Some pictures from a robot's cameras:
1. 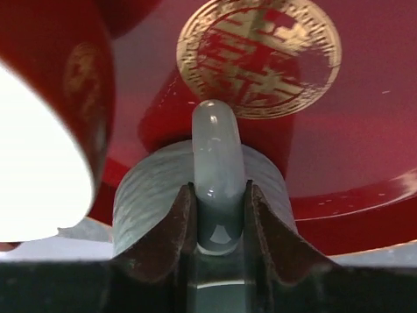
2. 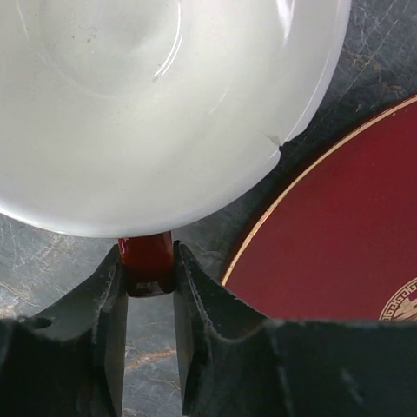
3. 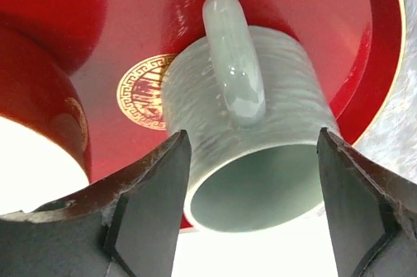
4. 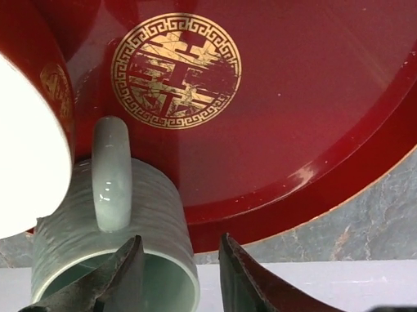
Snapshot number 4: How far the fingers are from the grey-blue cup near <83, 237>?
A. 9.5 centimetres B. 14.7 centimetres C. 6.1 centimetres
C
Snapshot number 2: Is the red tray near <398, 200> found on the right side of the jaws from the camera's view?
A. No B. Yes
B
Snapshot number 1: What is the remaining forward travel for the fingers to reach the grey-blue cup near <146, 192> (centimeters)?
1.6 centimetres
